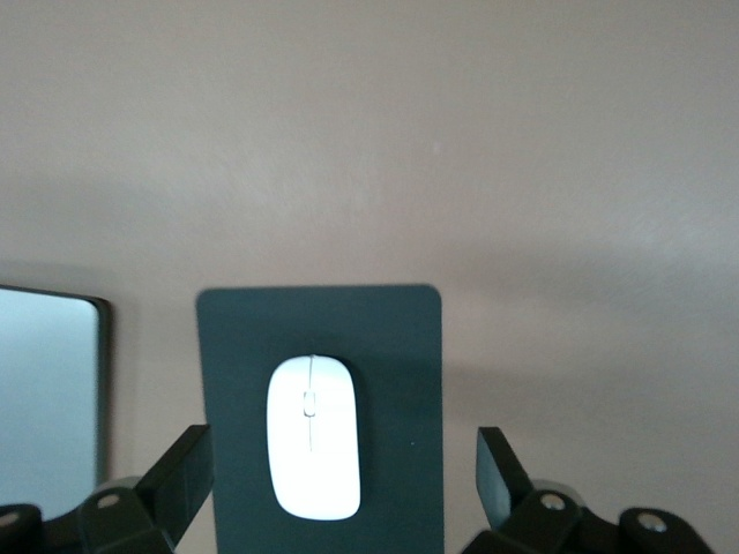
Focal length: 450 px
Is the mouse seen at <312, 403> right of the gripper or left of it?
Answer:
left
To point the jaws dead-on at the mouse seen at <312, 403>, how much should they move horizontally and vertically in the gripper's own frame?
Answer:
2.7 centimeters left, 2.3 centimeters down
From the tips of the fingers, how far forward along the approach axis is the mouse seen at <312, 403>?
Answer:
around 11.0 centimeters
